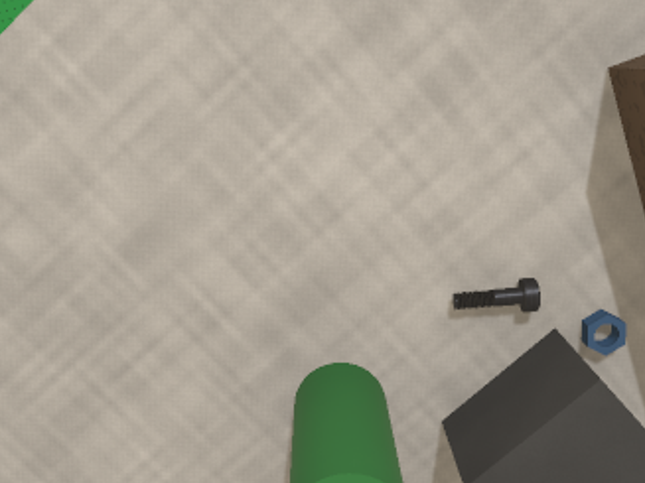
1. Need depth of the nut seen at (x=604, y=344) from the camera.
26.6 cm
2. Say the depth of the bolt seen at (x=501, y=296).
25.7 cm
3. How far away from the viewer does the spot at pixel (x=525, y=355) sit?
26.9 cm
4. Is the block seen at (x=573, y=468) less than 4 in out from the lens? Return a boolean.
False
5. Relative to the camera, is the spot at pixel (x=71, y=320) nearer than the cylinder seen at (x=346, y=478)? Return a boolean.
False
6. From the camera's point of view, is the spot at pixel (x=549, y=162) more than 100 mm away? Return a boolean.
True
